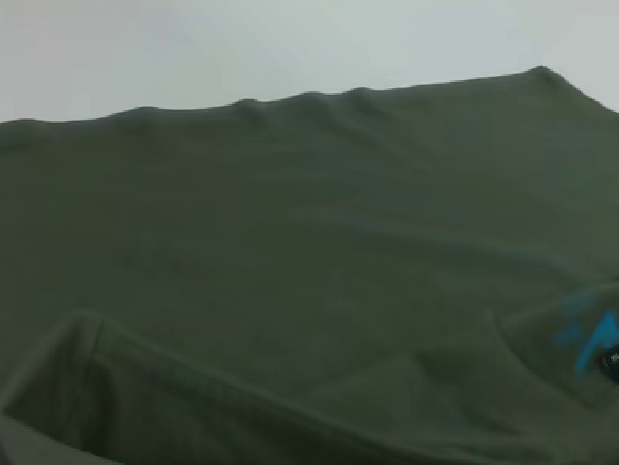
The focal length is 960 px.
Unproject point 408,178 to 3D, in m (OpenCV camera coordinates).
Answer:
(0.052, -0.028, 0.509)

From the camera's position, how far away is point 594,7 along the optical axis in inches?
34.29

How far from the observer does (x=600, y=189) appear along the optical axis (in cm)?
53.8

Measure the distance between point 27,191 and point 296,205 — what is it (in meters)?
0.13

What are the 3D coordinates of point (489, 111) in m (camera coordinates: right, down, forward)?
(0.111, -0.075, 0.611)

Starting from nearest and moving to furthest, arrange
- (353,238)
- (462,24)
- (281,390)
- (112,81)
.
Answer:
(281,390) < (353,238) < (112,81) < (462,24)

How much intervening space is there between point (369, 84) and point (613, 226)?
19.1 centimetres

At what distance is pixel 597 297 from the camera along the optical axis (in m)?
0.42

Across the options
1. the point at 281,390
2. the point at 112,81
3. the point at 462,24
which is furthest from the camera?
the point at 462,24

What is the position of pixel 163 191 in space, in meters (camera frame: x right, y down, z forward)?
(-0.069, -0.020, 0.451)

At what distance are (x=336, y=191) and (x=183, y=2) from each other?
295 mm

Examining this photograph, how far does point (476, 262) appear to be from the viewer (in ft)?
1.46

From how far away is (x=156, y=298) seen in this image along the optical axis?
375 millimetres

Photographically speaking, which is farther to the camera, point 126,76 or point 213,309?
point 126,76

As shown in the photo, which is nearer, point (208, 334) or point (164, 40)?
point (208, 334)

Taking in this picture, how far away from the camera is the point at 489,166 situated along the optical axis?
540mm

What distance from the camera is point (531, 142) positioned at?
1.902 feet

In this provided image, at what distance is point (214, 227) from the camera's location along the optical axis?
43.1cm

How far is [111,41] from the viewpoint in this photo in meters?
0.62

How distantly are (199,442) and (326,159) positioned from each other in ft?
0.81

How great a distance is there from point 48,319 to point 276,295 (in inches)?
3.68

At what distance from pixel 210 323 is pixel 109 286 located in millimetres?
45

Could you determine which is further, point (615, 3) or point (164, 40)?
point (615, 3)
